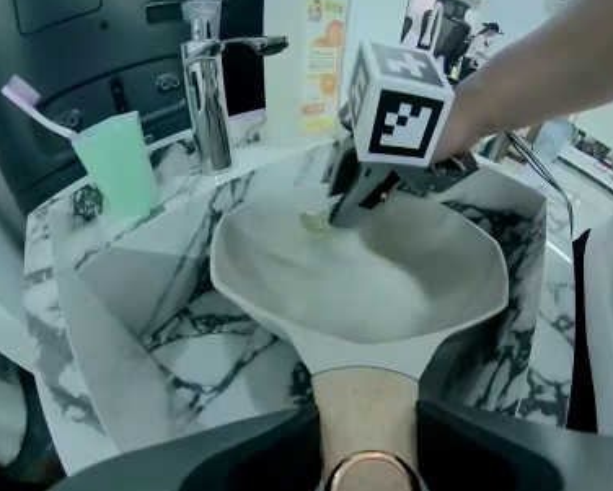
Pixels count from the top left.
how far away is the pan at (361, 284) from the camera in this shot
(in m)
0.323 m
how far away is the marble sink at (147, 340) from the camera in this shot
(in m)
0.288 m
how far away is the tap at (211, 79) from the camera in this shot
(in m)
0.251 m
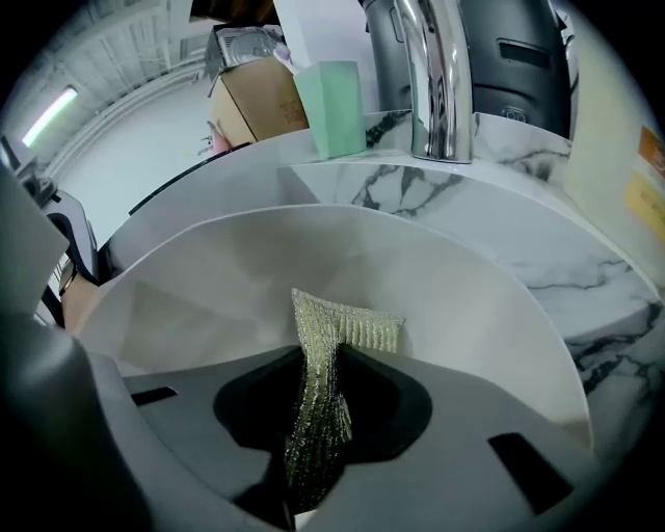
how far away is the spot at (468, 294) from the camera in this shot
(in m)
0.082 m
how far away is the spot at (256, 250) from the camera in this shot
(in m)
0.119 m
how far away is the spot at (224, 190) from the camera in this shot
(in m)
0.171 m
